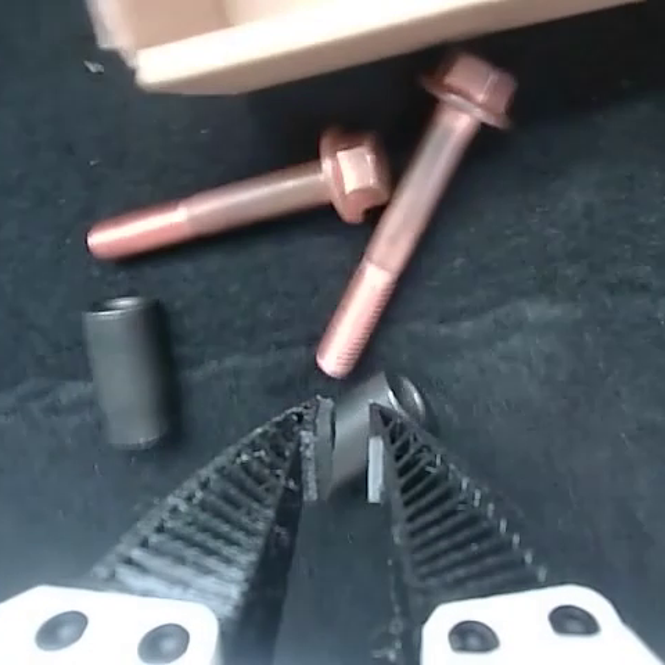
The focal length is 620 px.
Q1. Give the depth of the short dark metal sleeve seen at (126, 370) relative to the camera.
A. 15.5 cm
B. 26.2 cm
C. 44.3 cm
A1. A.

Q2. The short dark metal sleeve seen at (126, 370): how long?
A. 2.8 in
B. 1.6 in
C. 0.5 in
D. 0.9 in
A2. B.

